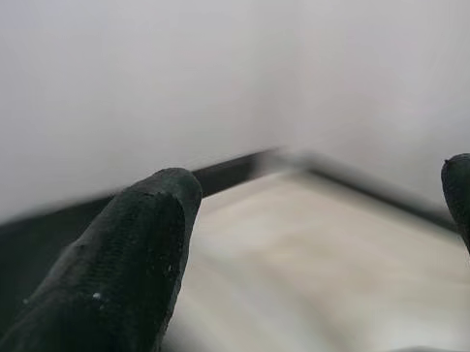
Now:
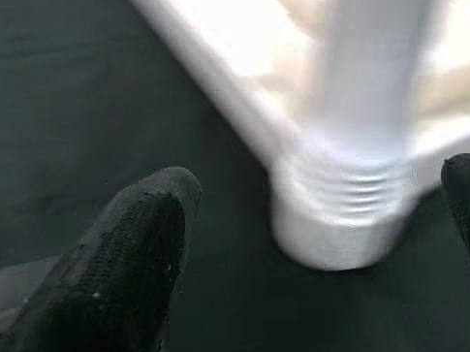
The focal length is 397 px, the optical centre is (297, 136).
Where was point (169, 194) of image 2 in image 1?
on the gripper
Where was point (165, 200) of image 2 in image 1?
on the gripper
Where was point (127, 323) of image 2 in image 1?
on the gripper
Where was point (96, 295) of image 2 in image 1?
on the gripper
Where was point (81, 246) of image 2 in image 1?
on the gripper
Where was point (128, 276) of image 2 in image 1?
on the gripper
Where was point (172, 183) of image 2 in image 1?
on the gripper
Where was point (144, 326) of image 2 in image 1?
on the gripper
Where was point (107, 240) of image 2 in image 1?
on the gripper
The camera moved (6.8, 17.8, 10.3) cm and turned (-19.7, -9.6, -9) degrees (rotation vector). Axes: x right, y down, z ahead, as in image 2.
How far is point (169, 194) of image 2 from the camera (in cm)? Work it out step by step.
In image 1: it moves with the camera, so can't triangulate
Estimated depth ≈ 7.9 cm
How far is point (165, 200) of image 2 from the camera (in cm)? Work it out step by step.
In image 1: it moves with the camera, so can't triangulate
Estimated depth ≈ 7.7 cm
